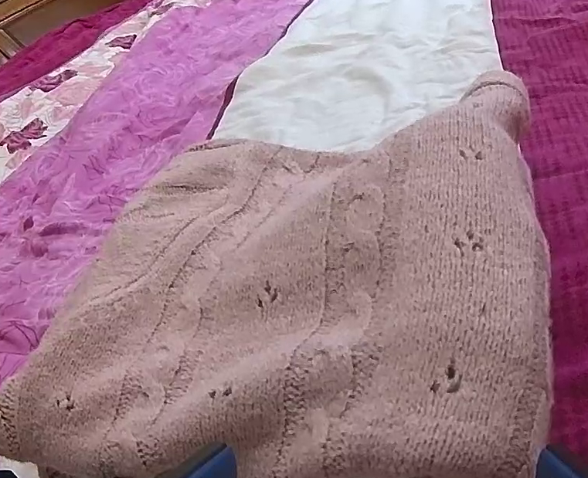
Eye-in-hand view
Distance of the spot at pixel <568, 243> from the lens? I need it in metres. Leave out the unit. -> 0.23
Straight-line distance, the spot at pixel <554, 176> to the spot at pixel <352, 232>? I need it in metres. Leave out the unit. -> 0.15
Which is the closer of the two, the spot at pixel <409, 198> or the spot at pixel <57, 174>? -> spot at pixel <409, 198>
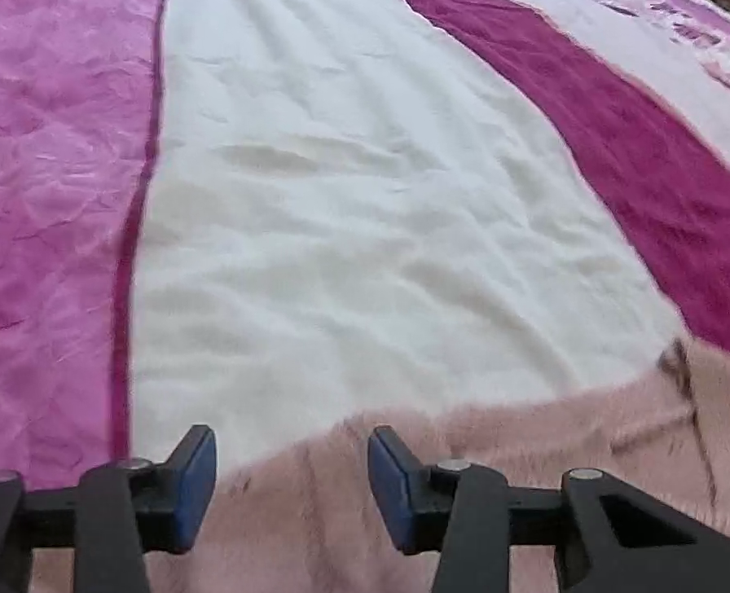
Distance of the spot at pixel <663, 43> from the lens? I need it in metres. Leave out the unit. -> 0.70
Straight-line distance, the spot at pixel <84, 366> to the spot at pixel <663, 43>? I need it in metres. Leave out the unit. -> 0.80
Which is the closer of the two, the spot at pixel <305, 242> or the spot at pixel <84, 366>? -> spot at pixel <84, 366>
